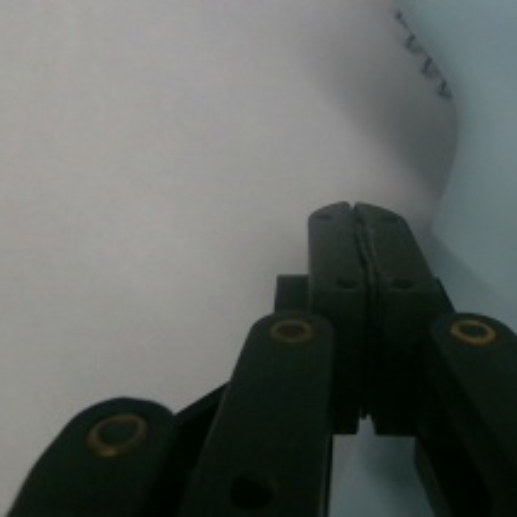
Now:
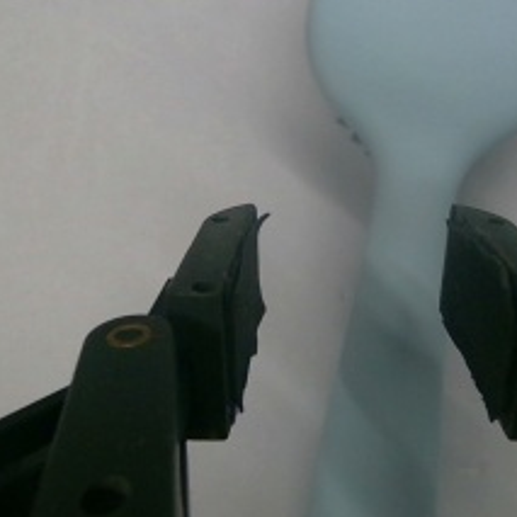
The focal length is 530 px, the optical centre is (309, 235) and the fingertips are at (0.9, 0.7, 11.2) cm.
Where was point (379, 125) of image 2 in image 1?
[477, 82]
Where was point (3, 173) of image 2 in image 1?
out of view
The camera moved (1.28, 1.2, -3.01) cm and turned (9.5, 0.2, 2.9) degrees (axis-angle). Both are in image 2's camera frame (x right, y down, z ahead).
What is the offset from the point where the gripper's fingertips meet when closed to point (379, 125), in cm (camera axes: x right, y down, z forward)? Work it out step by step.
Same point in image 1: (477, 82)
Lens distortion: small
Corrected for the turn = (477, 82) rotated by (-9.5, -0.2, -2.9) degrees = (464, 166)
Disparity in x = 464 - 379 = 85 px
Pixels from centre = 464 - 309 = 155 px
Depth = (focal length * move right - pixels from centre * move ahead) / disparity = (530 * 1.28 - 155 * (-3.01)) / 85 = (678.4 - (-466.55)) / 85 = 1144.95 / 85 = 13.5 cm
Right of the camera = (x - centre x) * depth / focal length = (379 - 309) * 13.5 / 530 = 1.8 cm
Down from the camera = (y - centre y) * depth / focal length = (125 - 235) * 13.5 / 530 = -2.8 cm
Offset = (right, down, depth) - fingertips = (1.8, -2.8, 13.5) - (0.9, 0.7, 11.2) = (0.9, -3.5, 2.3) cm
If I closed now, would that point be between the fingertips? no
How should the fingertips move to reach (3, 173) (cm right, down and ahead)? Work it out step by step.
Same point in image 1: out of view, so can't triangulate
Depth ~ 17.8 cm
Right of the camera = (x - centre x) * depth / focal length = (3 - 309) * 17.8 / 530 = -10.3 cm
Down from the camera = (y - centre y) * depth / focal length = (173 - 235) * 17.8 / 530 = -2.1 cm
Offset = (right, down, depth) - fingertips = (-10.3, -2.1, 17.8) - (0.9, 0.7, 11.2) = (-11.2, -2.8, 6.6) cm
If I closed now, would that point be between the fingertips? no
